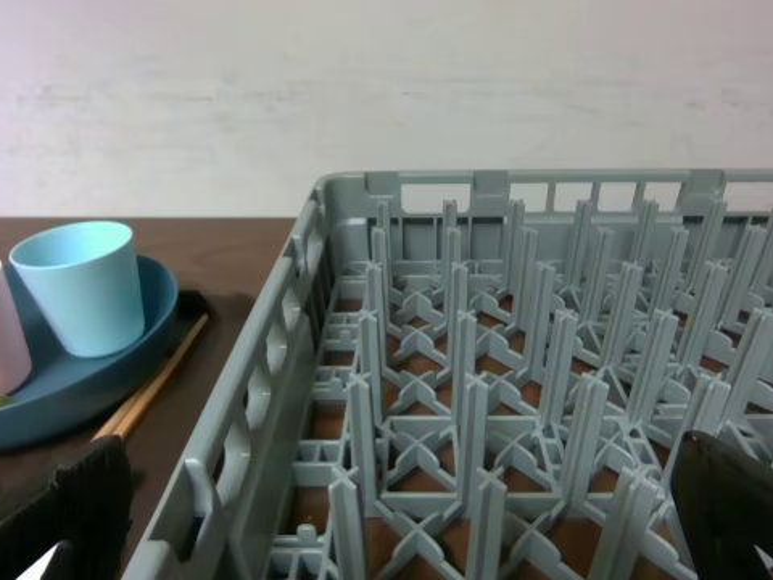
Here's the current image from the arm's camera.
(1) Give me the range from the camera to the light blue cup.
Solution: 34.5 cm from the camera.
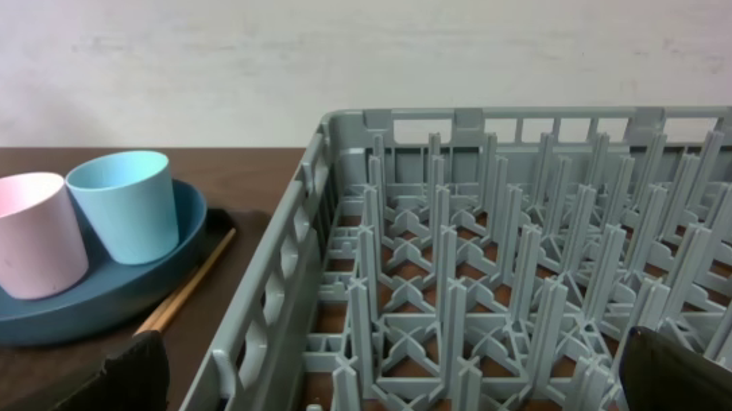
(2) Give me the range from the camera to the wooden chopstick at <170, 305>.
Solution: 33.5 cm from the camera.
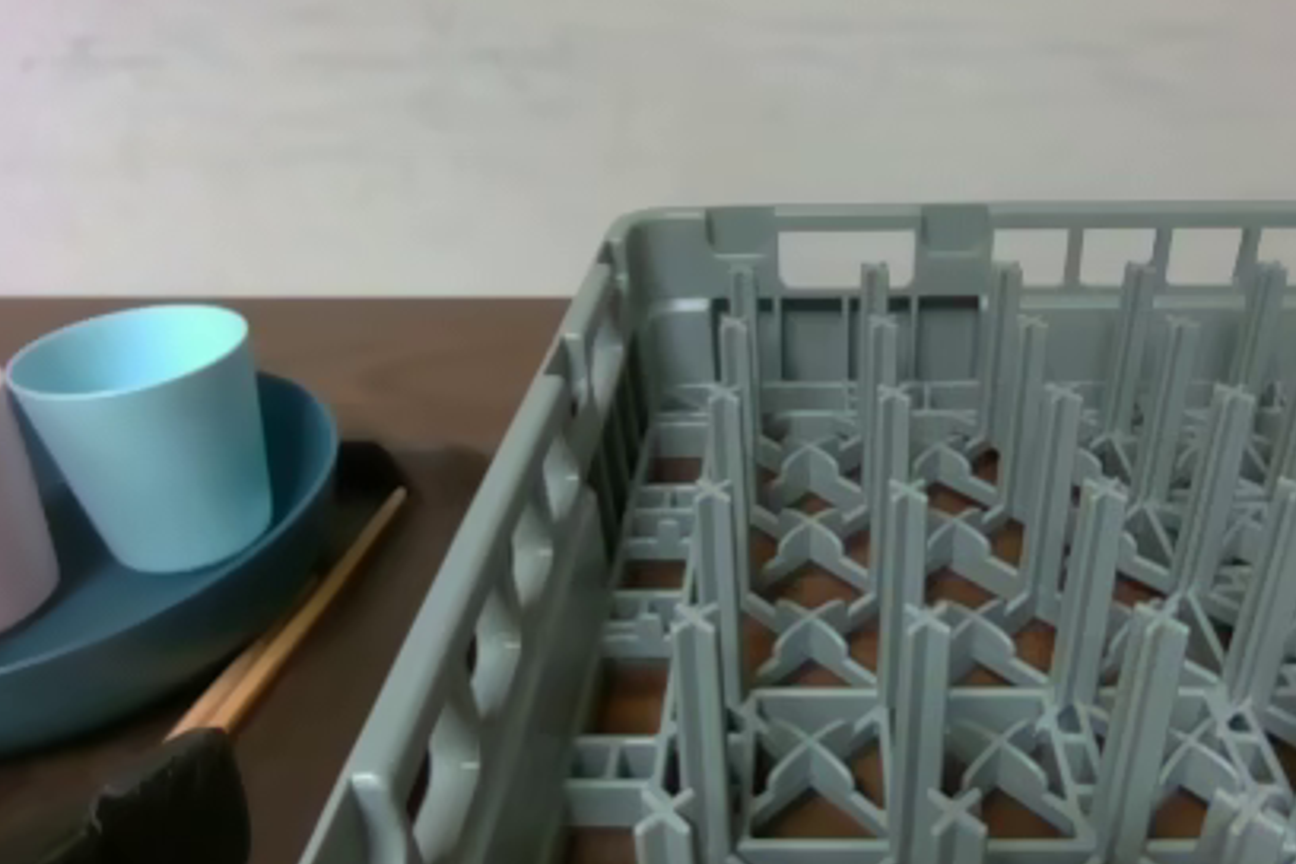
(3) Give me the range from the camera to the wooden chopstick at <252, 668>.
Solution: 33.6 cm from the camera.
